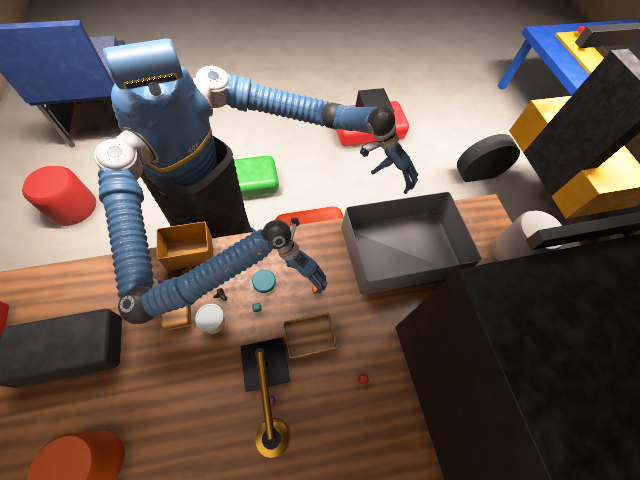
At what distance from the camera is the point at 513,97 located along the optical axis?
333.9cm

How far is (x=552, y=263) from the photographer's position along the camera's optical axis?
80.4cm

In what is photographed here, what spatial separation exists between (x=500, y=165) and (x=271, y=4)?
3081 mm

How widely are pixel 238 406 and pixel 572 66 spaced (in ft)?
11.125

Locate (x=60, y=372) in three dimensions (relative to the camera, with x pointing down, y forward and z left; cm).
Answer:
(40.4, 102.9, 79.1)

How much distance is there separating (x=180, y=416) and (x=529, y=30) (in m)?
3.738

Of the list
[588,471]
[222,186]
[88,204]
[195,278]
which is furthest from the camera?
[88,204]

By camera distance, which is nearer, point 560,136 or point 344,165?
point 560,136

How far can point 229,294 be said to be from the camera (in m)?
1.279

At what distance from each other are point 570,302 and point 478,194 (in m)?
2.163

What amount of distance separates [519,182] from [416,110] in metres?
1.108

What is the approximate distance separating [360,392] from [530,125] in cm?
198.0

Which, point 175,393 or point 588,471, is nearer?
point 588,471

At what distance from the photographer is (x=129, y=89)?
113.4cm

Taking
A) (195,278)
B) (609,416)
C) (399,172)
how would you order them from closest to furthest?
(609,416)
(195,278)
(399,172)

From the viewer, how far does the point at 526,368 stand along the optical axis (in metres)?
0.685

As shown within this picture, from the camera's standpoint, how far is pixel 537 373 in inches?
26.83

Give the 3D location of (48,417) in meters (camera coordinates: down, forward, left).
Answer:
(0.554, 1.054, 0.848)

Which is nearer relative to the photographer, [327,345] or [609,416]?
[609,416]

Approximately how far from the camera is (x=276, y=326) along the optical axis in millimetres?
1235

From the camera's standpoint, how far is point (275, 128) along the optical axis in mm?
2922

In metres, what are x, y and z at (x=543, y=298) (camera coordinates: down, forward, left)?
(0.132, 0.760, -0.503)

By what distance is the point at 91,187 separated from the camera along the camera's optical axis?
98.94 inches
